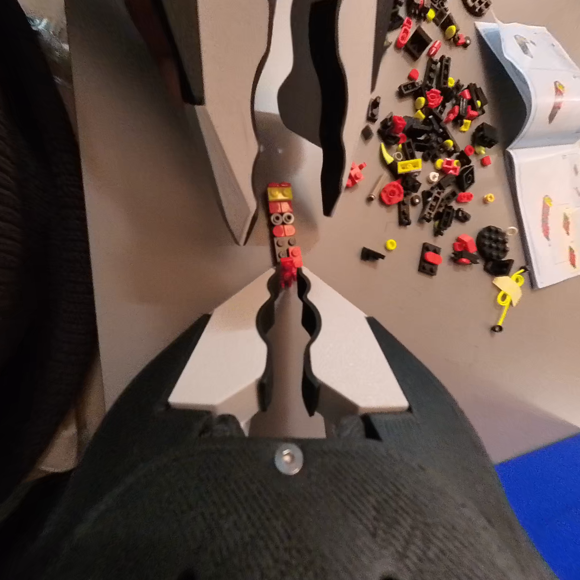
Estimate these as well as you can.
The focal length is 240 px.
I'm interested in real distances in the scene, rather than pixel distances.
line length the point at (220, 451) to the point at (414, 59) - 303mm.
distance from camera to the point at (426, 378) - 71mm.
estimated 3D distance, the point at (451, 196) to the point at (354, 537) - 238mm.
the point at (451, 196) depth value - 204mm.
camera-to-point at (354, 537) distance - 40mm.
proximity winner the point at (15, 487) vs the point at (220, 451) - The point at (220, 451).
